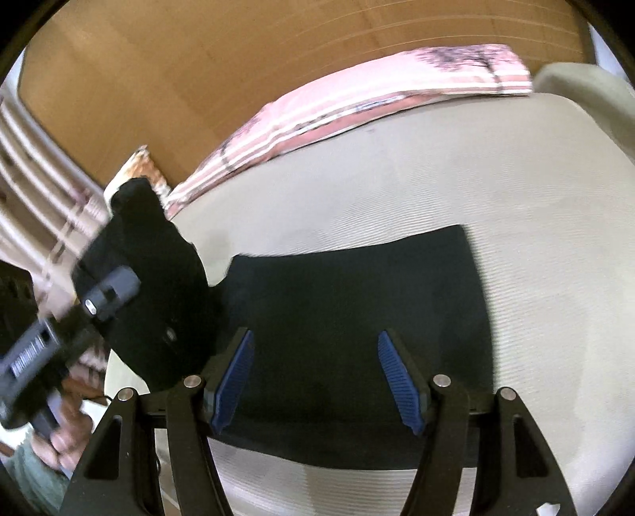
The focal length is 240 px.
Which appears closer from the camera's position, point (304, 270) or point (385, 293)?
point (385, 293)

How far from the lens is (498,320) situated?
0.152 meters

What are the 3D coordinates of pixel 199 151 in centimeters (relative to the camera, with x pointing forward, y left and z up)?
(66.7, 38.5, 38.6)

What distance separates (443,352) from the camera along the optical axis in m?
0.156

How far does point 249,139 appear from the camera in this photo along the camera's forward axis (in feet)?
1.466

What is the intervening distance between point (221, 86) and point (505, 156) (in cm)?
65.4

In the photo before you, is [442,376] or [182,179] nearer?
[442,376]

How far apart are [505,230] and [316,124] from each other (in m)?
0.360

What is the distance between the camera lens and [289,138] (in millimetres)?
424

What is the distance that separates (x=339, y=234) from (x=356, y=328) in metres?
0.122

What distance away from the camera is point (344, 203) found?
305 mm

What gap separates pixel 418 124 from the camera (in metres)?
0.322

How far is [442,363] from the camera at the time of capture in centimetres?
15.2

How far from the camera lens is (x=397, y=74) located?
30.3 cm

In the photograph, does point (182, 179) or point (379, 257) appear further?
point (182, 179)

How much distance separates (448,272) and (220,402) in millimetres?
191

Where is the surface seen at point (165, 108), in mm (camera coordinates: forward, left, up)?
(519, 462, 490)
